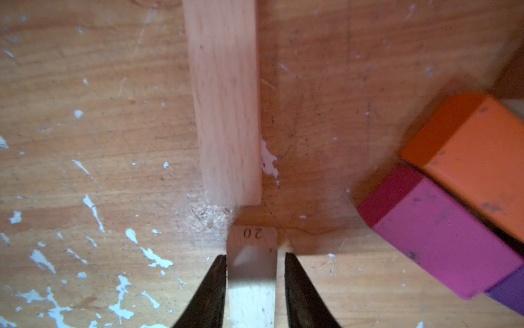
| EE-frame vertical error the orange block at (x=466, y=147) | Up 6 cm |
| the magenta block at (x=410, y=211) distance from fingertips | 7 cm |
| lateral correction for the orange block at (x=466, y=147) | Right 8 cm |
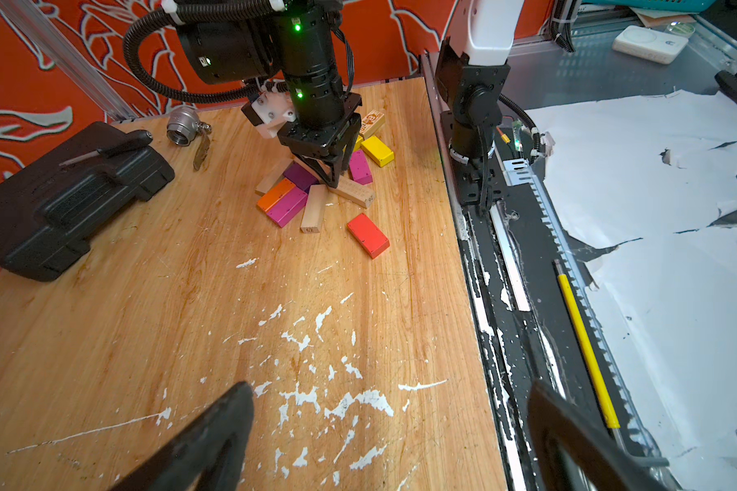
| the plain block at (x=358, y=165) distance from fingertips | 39 cm |
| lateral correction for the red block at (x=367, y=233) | Left 3 cm |
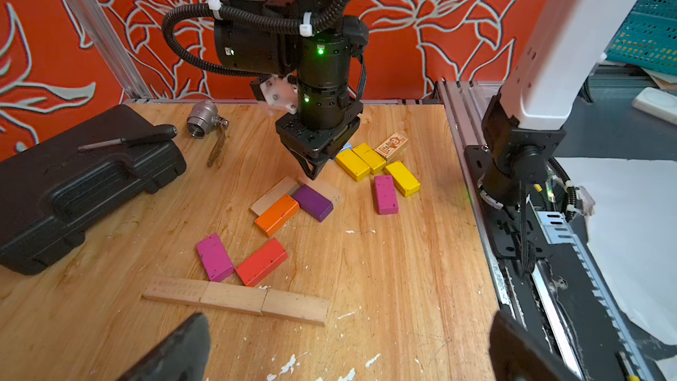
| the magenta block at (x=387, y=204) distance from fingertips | 33 cm |
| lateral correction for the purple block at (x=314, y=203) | Left 5 cm |
